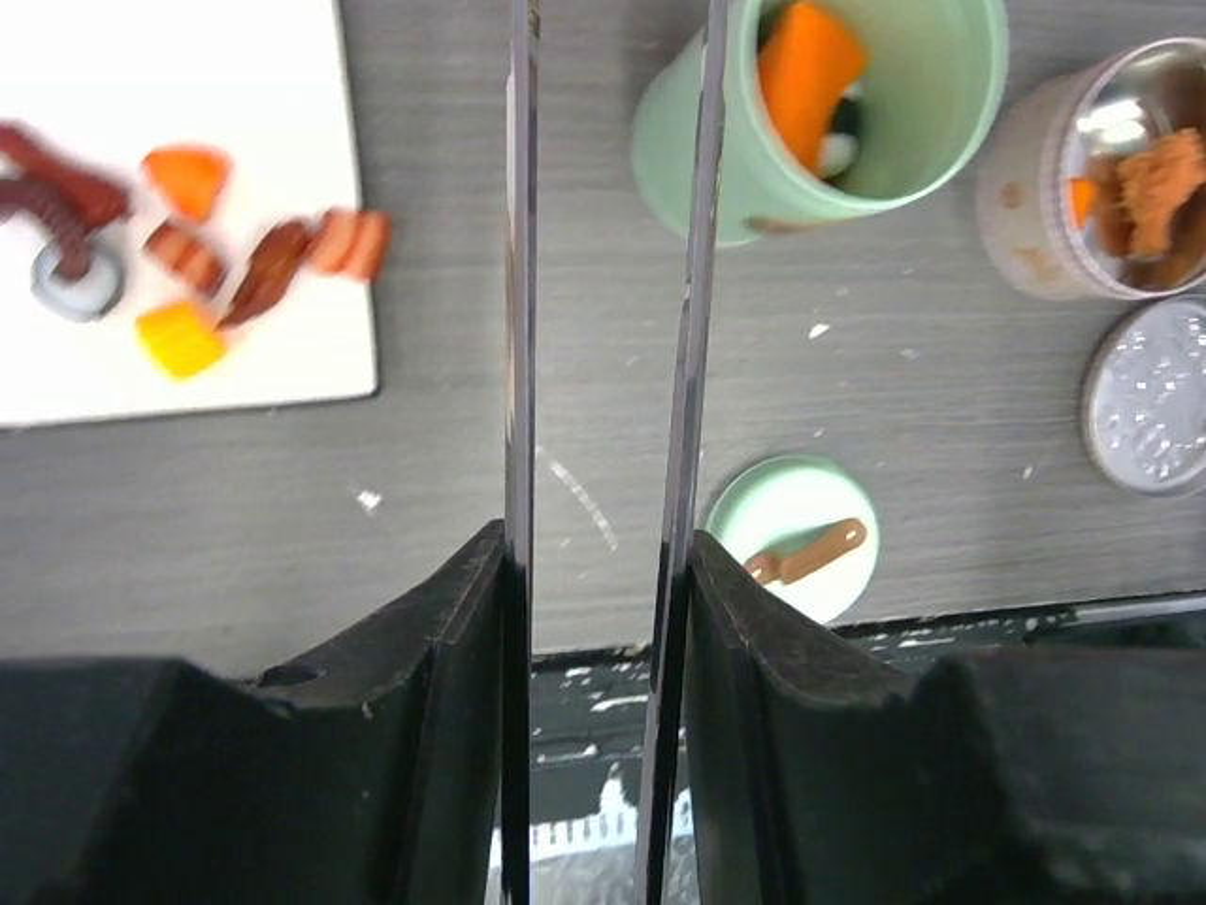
Q1. Depth of the food located at (178,334) from the viewer? I need it in mm. Return JSON.
A1. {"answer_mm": 336}

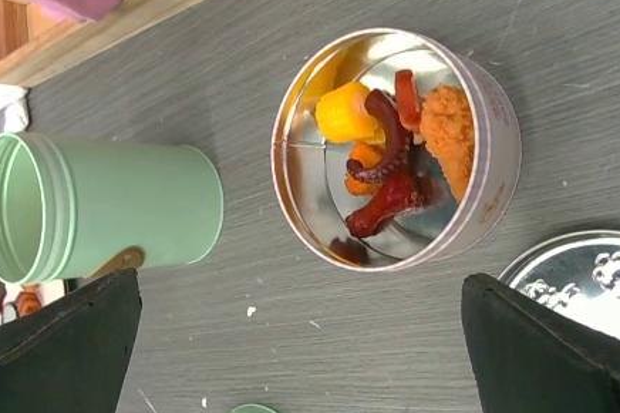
Q2. Depth of the round tin located at (306,163) from the viewer? I need it in mm. Return JSON.
A2. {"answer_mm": 373}

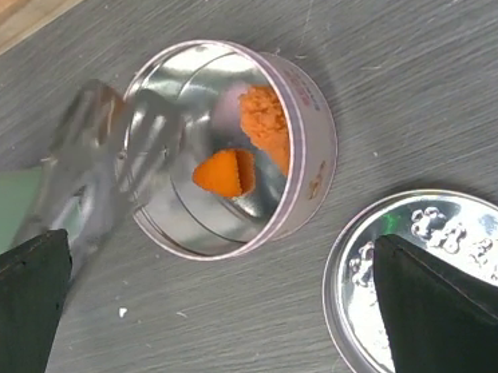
Q3. Depth of the round metal tin located at (467,231) from the viewer? I need it in mm. Return JSON.
A3. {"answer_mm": 301}

